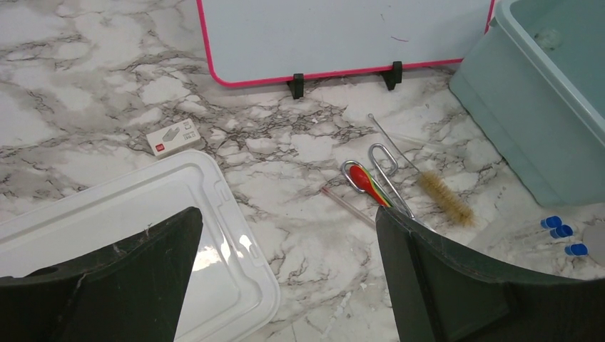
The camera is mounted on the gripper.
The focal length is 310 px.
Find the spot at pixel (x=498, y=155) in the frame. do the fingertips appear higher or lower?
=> Lower.
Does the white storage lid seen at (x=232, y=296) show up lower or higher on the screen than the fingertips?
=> Lower.
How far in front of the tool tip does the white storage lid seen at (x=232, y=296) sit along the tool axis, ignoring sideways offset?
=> 0.03 m.
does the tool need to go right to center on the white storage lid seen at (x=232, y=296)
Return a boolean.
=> False
